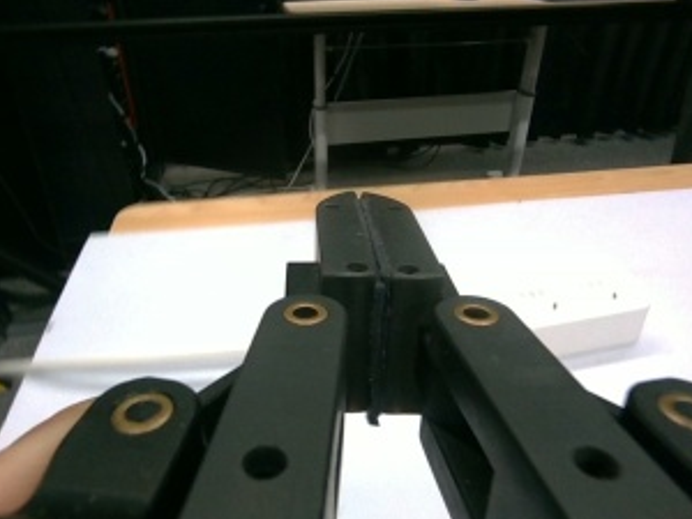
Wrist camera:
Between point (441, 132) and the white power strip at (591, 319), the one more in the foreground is the white power strip at (591, 319).
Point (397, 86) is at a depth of two hundred sixteen centimetres.
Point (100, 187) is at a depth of one hundred forty-one centimetres.
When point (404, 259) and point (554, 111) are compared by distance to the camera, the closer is point (404, 259).
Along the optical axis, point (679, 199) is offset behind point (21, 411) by twenty-four centimetres.
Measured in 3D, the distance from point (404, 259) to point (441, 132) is one hundred eighty-nine centimetres.
